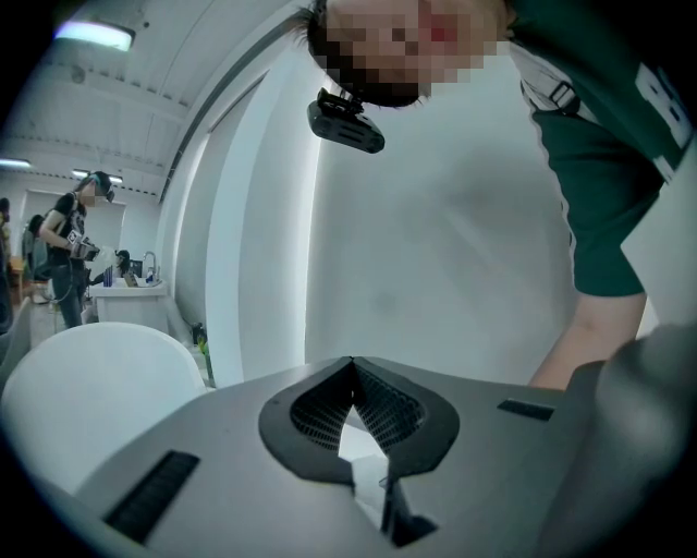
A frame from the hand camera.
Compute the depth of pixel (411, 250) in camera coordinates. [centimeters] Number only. 30.0
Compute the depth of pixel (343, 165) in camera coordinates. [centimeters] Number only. 37.3
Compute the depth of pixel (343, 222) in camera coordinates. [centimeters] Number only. 37.0
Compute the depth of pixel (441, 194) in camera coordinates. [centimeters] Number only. 27.0
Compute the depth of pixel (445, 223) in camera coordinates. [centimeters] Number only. 26.9
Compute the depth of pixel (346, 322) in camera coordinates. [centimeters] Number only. 36.3
